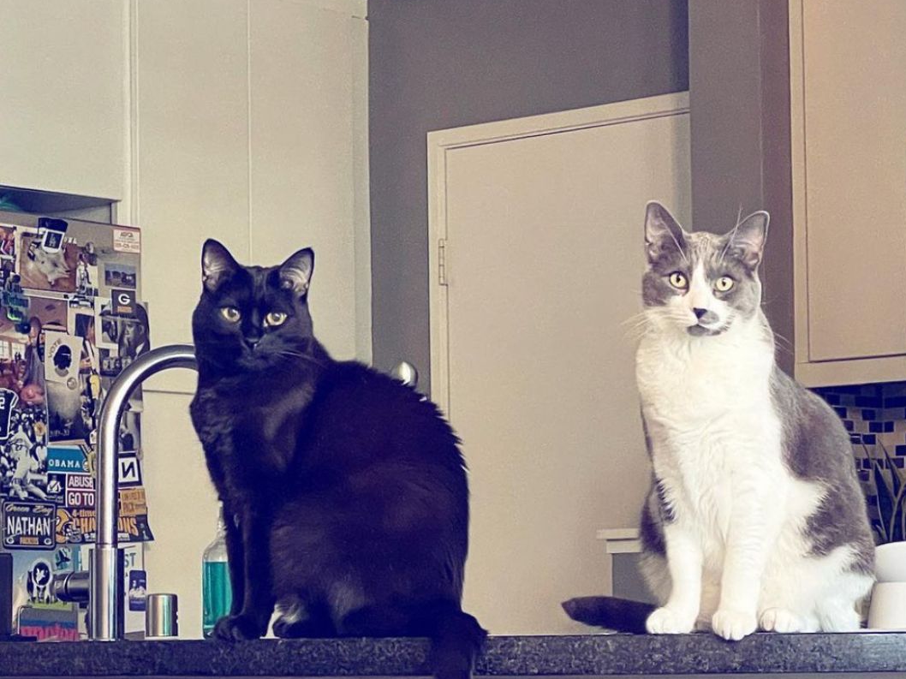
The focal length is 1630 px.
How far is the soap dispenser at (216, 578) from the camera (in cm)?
215.4
